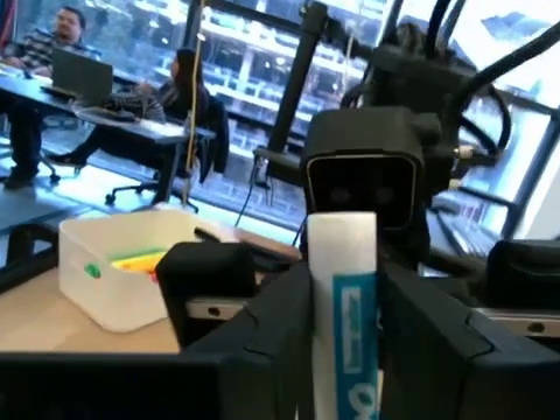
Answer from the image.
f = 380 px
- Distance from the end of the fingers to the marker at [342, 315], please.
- 1.4cm
